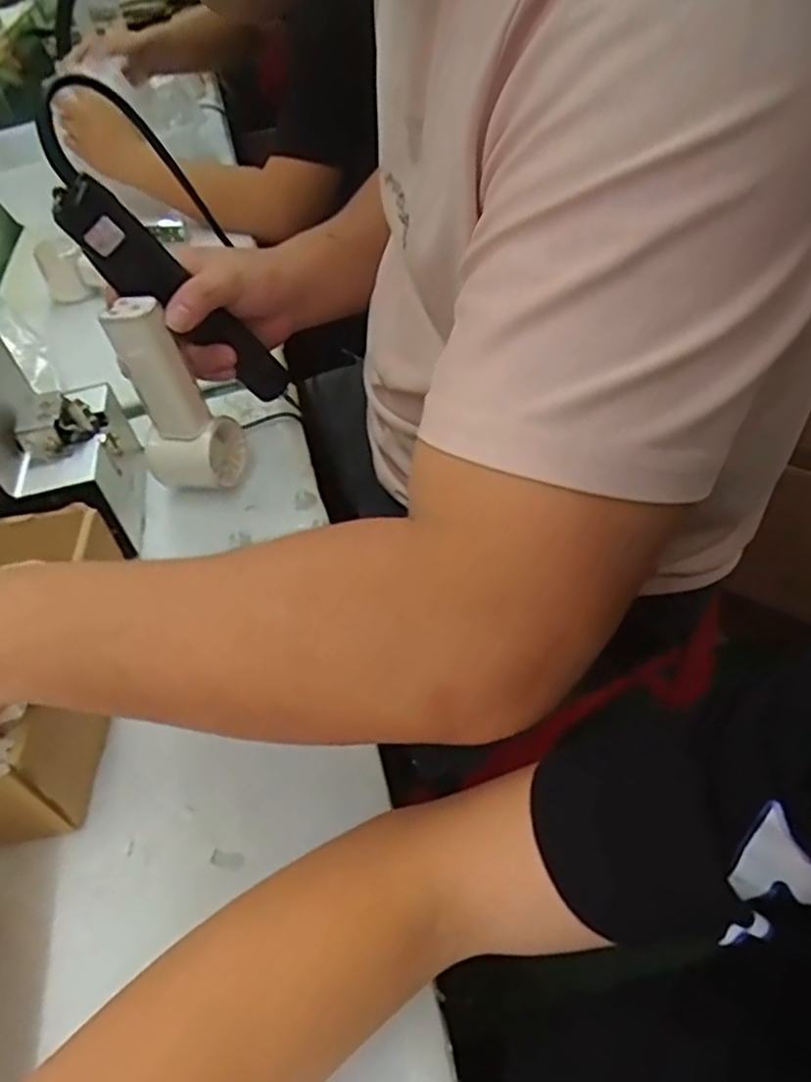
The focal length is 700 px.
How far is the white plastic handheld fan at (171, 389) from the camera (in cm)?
51.3
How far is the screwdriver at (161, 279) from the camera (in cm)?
50.2
